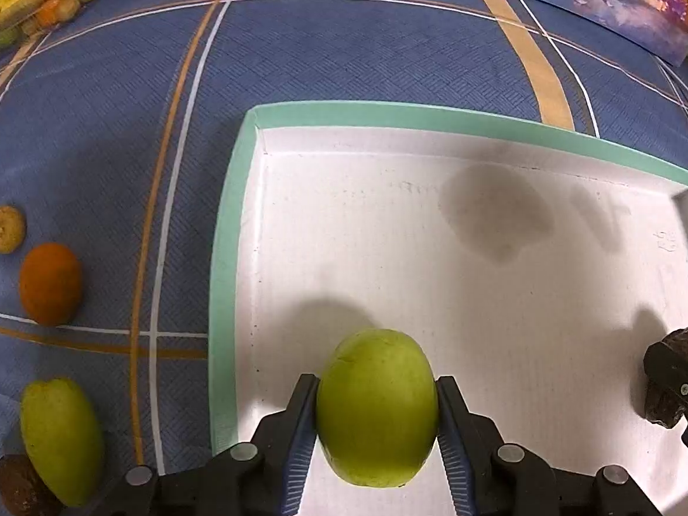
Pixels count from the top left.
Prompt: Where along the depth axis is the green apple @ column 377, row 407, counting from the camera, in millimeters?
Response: 95 millimeters

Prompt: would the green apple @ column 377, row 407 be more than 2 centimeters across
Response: Yes

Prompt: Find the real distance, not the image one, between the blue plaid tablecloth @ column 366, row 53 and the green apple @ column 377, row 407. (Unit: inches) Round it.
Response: 7 inches

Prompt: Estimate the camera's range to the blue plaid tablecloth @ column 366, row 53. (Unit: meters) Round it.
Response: 0.17 meters

